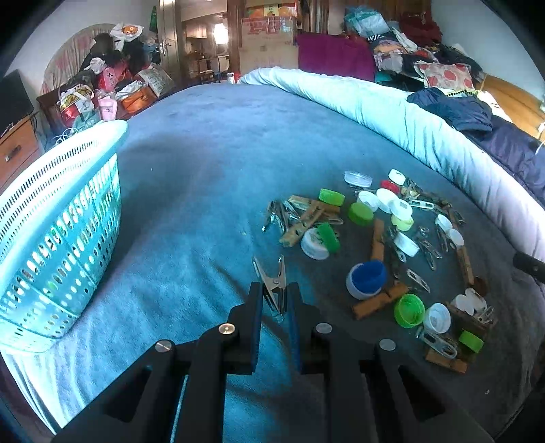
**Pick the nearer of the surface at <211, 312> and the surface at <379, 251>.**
surface at <211, 312>

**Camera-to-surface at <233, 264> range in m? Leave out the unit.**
0.177

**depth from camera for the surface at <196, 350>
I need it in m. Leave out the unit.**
0.063

